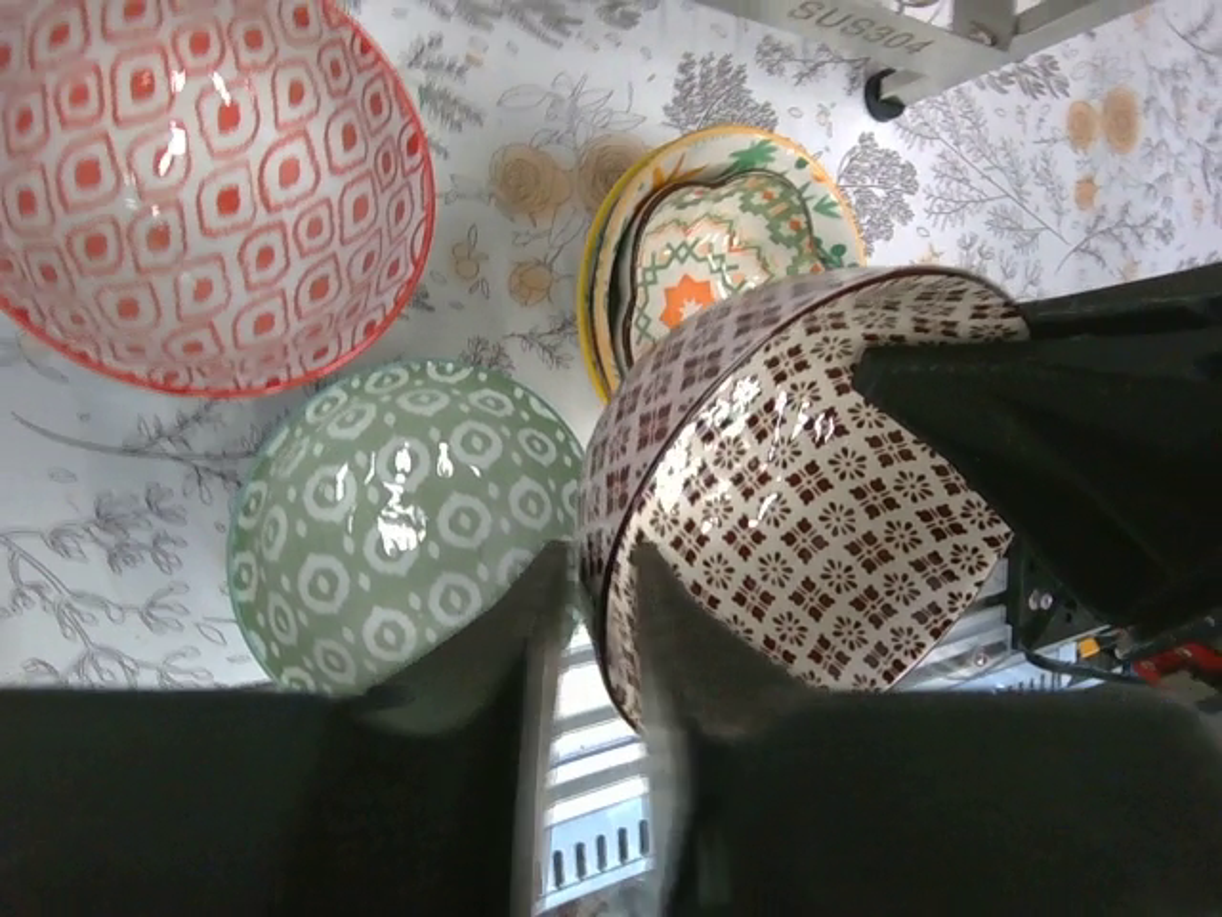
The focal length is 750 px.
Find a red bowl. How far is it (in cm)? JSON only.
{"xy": [218, 205], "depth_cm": 23.5}
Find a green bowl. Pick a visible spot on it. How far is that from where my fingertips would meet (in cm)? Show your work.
Where the fingertips would meet: pixel (596, 562), depth ≈ 14.9 cm
Green bowl: pixel (396, 505), depth ≈ 22.4 cm
Forward = object depth − fingertip depth = 22.4 − 14.9 = 7.5 cm
Right of the fingertips ≈ -6.2 cm
Down from the fingertips ≈ -0.8 cm
Straight-line distance = √(forward² + right² + down²) = √(7.5² + (-6.2)² + (-0.8)²) = 9.8 cm
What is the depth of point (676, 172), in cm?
24.9
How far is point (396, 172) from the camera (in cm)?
22.4
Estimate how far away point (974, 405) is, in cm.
16.2
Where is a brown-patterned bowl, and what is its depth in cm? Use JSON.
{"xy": [808, 520], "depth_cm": 20.6}
